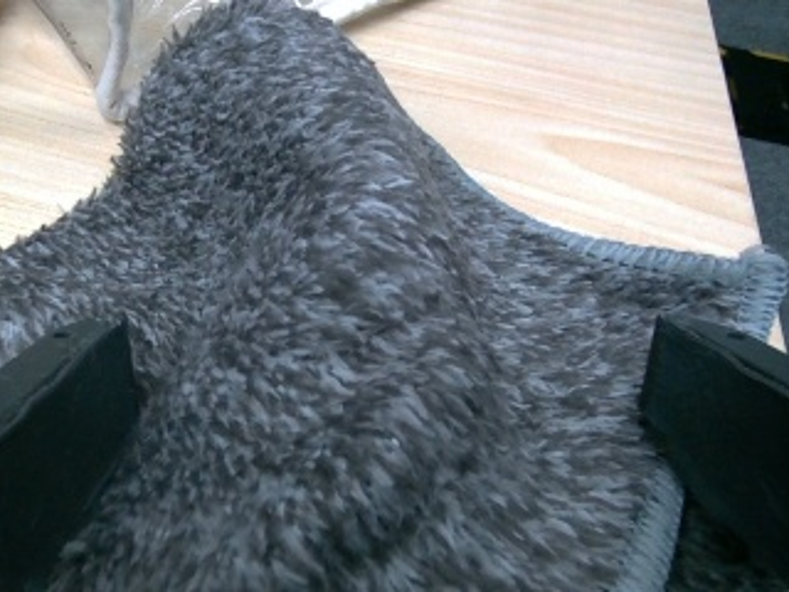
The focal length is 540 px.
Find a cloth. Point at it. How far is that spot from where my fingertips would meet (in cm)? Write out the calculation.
Where the fingertips would meet: pixel (381, 326), depth: about 11.2 cm
Cloth: pixel (336, 307), depth: about 7.5 cm
Forward = object depth - fingertip depth = 7.5 - 11.2 = -3.7 cm
Right of the fingertips: about -0.9 cm
Down from the fingertips: about -0.5 cm
Straight-line distance = sqrt(forward^2 + right^2 + down^2) = sqrt((-3.7)^2 + (-0.9)^2 + (-0.5)^2) = 3.8 cm
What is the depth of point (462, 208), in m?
0.12
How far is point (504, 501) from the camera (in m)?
0.07
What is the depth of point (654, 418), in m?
0.08
